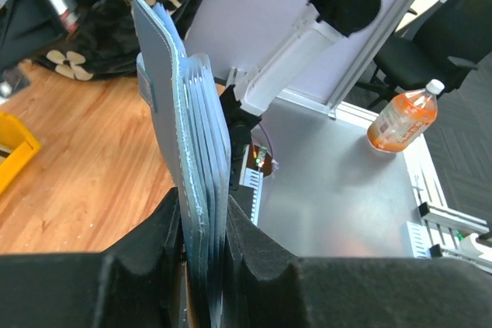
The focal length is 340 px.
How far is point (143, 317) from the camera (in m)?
0.06
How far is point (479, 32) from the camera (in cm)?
199.3
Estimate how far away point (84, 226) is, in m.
0.54
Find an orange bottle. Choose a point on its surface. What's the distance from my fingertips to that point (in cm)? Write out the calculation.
Where the fingertips would meet: at (205, 198), depth: about 14.9 cm
Orange bottle: at (407, 115), depth: about 77.1 cm
Forward = object depth - fingertip depth = 77.1 - 14.9 = 62.2 cm
Right of the fingertips: about 46.7 cm
Down from the fingertips: about -11.2 cm
Straight-line distance = sqrt(forward^2 + right^2 + down^2) = sqrt(62.2^2 + 46.7^2 + (-11.2)^2) = 78.6 cm
